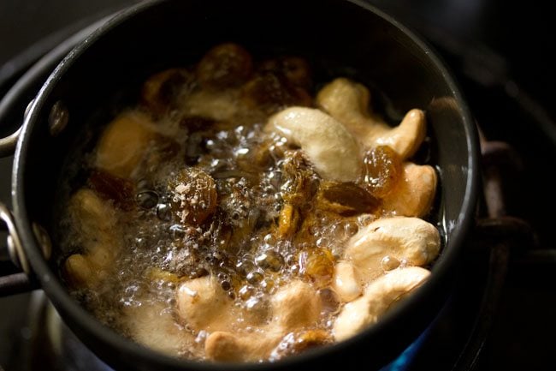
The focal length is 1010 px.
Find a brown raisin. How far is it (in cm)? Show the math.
Location: (346, 199)
Edges: (317, 194), (379, 204)
Size in pixels = √((379 − 317)² + (204 − 194)²) = 63 px
Actual size ≈ 1.5 cm
Distance from the camera = focal length × actual size / size in pixels = 1010 × 1.5 / 63 = 24.0 cm
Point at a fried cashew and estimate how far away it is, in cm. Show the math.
Location: (269, 336)
Edges: (214, 360), (317, 295)
Size in pixels = √((317 − 214)² + (360 − 295)²) = 122 px
Actual size ≈ 2.7 cm
Distance from the camera = focal length × actual size / size in pixels = 1010 × 2.7 / 122 = 22.4 cm
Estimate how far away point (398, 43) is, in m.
0.253
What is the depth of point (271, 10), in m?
0.268
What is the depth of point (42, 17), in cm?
34.6
